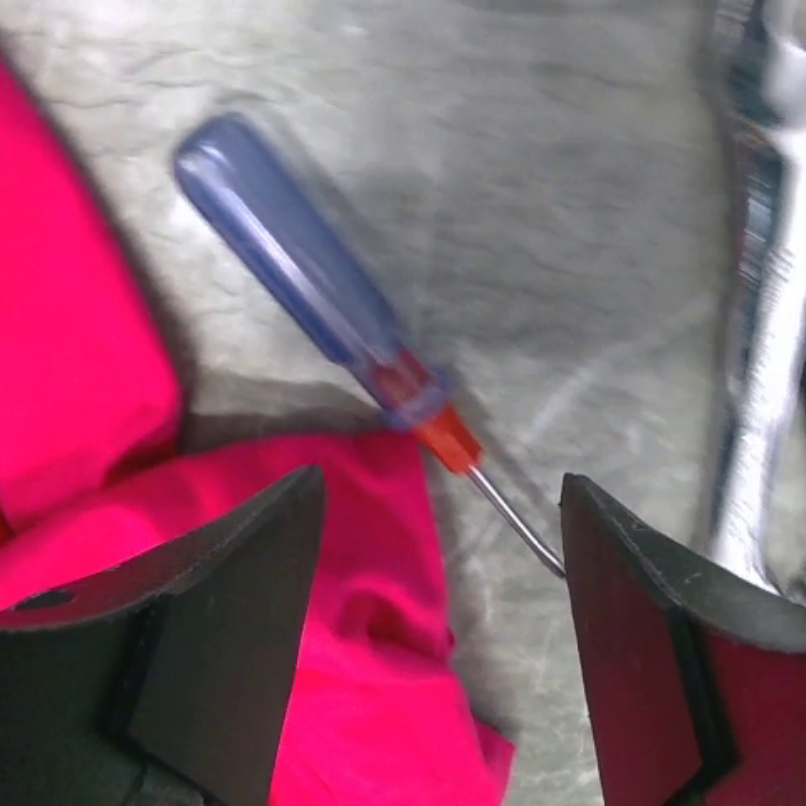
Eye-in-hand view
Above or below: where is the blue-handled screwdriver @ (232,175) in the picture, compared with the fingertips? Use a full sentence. The blue-handled screwdriver @ (232,175) appears above the fingertips in the picture.
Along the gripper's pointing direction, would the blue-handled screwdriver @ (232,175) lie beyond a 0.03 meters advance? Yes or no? yes
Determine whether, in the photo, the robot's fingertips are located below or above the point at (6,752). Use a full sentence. The robot's fingertips appear above the point at (6,752) in the photo.
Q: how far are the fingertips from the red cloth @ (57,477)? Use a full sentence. From the end effector fingertips to the red cloth @ (57,477) it is 0.097 meters.
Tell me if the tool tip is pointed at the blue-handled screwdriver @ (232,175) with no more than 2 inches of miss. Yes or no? no
